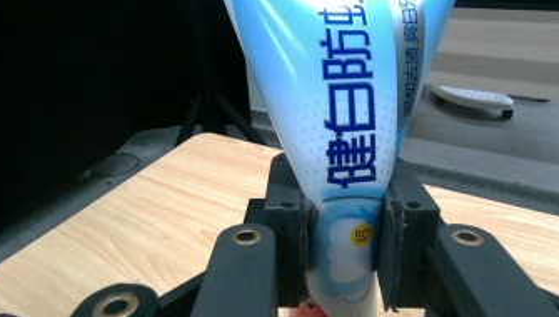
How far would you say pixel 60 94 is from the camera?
49.56 inches

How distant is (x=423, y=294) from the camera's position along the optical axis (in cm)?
7.8

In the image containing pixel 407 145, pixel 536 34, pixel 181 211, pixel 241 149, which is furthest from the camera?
pixel 407 145

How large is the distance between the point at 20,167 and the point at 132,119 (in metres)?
0.429

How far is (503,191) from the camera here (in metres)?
1.310

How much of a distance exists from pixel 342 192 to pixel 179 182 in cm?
43.5

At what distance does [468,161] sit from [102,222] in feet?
4.681

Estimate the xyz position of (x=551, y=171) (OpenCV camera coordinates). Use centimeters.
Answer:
(106.6, 4.9, 134.5)

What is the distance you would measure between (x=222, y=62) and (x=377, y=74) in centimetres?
153.0

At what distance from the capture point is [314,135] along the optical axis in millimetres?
77

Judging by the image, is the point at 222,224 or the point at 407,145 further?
the point at 407,145

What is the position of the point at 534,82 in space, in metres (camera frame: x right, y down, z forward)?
(0.887, -0.264, 1.195)

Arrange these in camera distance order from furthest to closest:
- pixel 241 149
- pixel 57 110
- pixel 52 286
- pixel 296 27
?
pixel 57 110 → pixel 241 149 → pixel 52 286 → pixel 296 27

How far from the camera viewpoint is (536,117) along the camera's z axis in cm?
169.3

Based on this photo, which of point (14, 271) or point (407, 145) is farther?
point (407, 145)

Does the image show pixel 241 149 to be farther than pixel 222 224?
Yes

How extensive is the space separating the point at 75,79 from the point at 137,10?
0.338 metres

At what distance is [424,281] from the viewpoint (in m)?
0.076

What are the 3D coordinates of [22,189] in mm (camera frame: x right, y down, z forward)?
(-870, 105, 1284)

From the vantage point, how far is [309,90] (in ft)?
0.244

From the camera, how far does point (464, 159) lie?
1470 mm

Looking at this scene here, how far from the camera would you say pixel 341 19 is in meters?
0.072

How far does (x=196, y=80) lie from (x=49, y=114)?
0.528m
